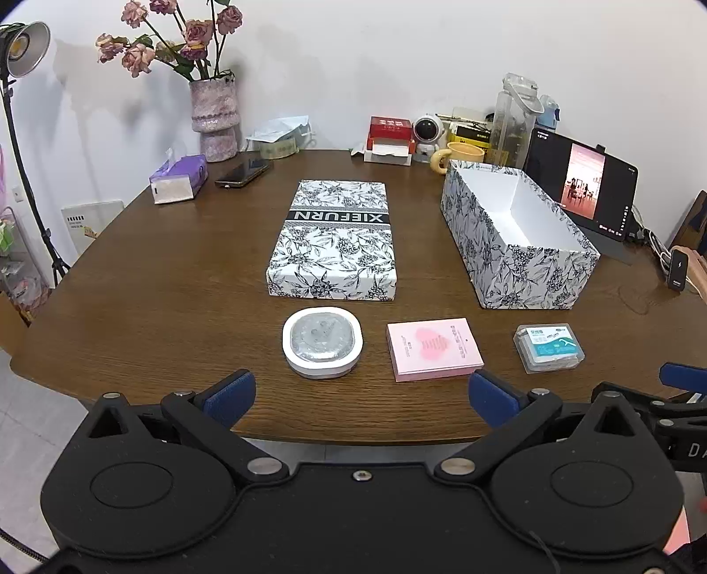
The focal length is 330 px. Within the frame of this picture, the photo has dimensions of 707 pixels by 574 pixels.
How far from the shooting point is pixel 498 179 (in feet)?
1.837

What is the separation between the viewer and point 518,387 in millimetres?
318

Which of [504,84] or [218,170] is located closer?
[504,84]

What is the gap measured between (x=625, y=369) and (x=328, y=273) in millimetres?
421

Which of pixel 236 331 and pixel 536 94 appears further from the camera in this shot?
pixel 536 94

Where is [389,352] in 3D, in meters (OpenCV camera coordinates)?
(0.030, 0.067, 0.350)

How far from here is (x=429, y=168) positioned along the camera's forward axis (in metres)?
0.772

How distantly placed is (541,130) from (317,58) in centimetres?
57.4

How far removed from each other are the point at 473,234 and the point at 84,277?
627 millimetres

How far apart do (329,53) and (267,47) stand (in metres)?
0.165

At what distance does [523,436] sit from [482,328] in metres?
0.331

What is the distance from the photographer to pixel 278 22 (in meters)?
0.611

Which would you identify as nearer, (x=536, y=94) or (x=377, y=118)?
(x=536, y=94)

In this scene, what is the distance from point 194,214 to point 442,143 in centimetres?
64.1

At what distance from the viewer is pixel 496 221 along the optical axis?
1.896ft

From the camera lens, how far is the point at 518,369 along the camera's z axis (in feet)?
1.102

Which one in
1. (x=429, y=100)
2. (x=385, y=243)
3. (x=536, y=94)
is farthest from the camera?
(x=429, y=100)

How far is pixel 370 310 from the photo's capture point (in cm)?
39.7

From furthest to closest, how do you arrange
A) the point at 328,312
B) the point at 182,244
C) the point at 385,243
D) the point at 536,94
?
the point at 536,94
the point at 182,244
the point at 385,243
the point at 328,312

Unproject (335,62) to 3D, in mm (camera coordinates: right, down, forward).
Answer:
(-69, -583, 694)

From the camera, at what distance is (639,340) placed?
0.371 metres

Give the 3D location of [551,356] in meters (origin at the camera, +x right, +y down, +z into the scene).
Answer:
(0.211, 0.074, 0.320)

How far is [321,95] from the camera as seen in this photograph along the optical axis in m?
0.756
